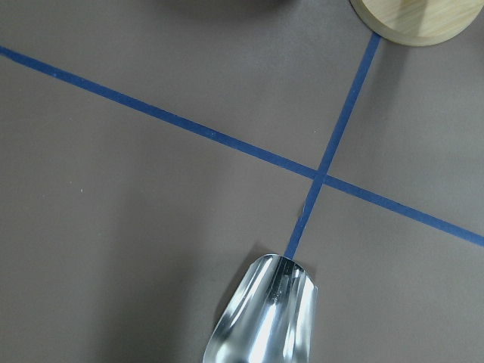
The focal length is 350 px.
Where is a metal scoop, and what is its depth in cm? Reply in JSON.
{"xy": [265, 327], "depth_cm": 33.2}
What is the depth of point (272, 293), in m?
0.34
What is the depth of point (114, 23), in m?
0.35
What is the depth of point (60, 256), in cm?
35.2
